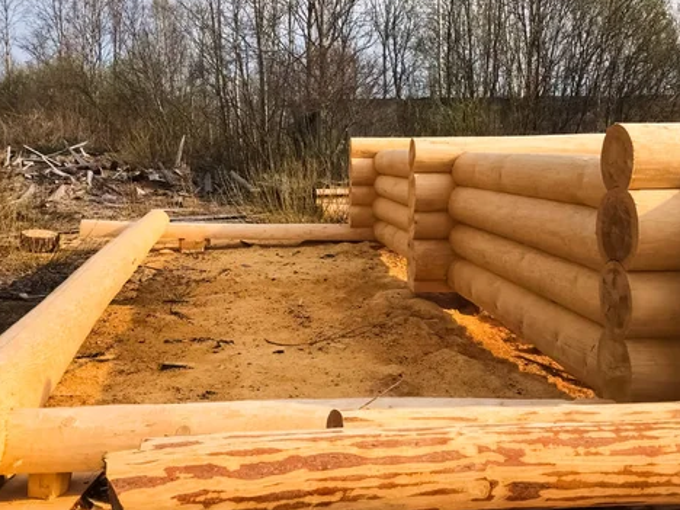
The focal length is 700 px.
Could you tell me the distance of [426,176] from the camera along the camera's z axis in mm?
6473

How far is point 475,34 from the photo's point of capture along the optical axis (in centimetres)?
1958

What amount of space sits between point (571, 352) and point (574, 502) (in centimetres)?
192

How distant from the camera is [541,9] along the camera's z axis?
18.5 metres

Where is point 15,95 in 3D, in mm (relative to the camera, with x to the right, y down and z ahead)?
(-10207, -5024, 22695)

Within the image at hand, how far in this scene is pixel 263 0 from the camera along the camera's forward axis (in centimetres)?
1669

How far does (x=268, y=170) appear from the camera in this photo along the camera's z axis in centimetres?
1533

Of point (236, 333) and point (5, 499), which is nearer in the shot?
point (5, 499)

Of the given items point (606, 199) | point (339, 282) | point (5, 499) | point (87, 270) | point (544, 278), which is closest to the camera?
point (5, 499)

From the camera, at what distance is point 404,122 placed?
788 inches

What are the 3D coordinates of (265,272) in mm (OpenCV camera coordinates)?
(-906, 213, 8595)

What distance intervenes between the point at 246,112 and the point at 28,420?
578 inches

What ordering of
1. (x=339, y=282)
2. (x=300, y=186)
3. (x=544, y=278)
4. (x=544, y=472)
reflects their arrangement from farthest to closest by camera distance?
(x=300, y=186), (x=339, y=282), (x=544, y=278), (x=544, y=472)

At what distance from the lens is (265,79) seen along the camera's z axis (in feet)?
55.0

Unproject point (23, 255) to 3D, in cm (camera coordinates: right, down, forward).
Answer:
(-396, 0, 901)

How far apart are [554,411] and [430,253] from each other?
3919mm

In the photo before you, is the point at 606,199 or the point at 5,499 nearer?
the point at 5,499

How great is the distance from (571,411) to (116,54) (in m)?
22.2

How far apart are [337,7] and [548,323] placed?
13790mm

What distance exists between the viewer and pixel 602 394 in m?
3.58

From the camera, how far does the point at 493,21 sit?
19042mm

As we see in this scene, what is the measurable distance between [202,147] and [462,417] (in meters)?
16.1
